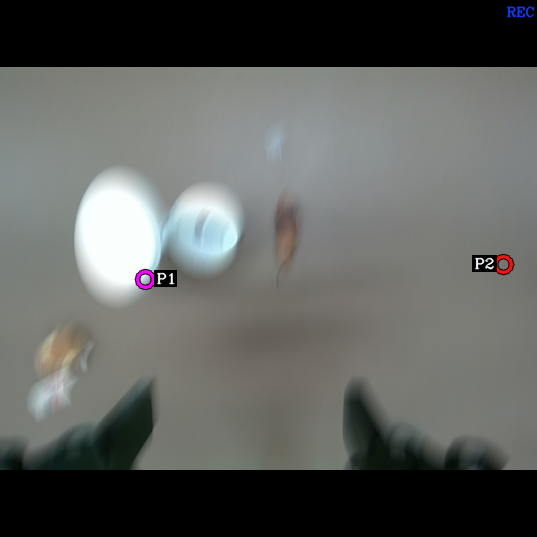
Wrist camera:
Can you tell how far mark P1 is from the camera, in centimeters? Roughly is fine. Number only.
31

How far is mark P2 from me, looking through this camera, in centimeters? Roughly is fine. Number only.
53

